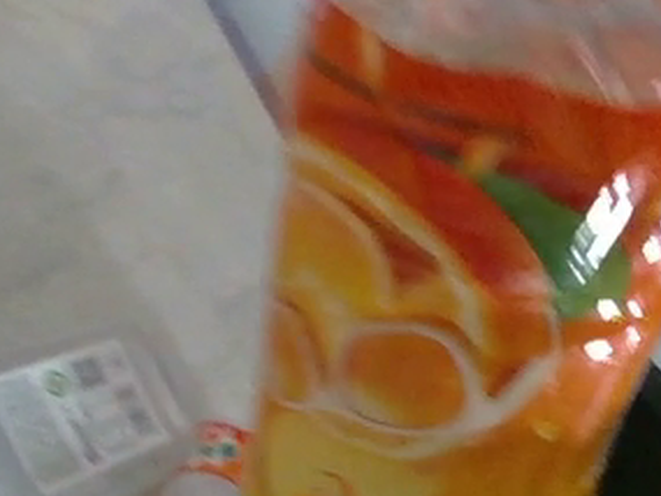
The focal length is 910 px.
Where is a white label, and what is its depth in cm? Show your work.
Position in the image: (75, 411)
Endpoints: (52, 358), (104, 470)
Size in pixels = √((104 − 52)² + (470 − 358)²) = 123 px
Real size ≈ 5.9 cm
Depth = focal length × real size ÷ size in pixels = 910 × 5.9 ÷ 123 = 43.7 cm
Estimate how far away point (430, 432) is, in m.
0.130
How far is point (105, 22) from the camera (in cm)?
76.3
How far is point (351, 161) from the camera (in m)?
0.115
